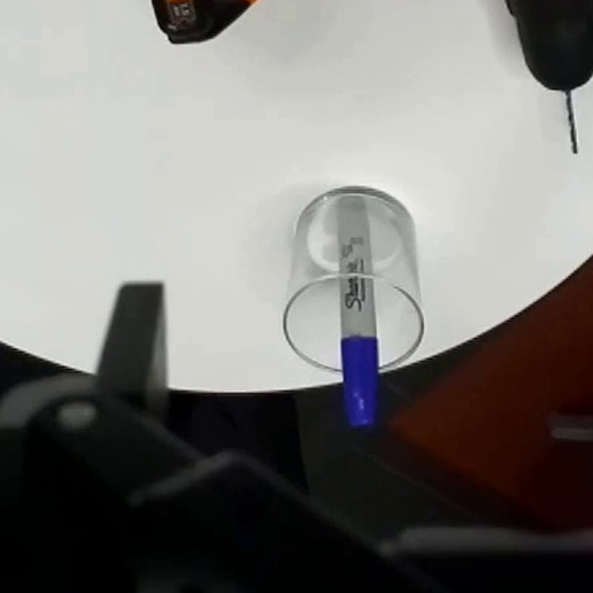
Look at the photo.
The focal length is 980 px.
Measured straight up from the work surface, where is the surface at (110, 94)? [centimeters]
about 0.0 centimeters
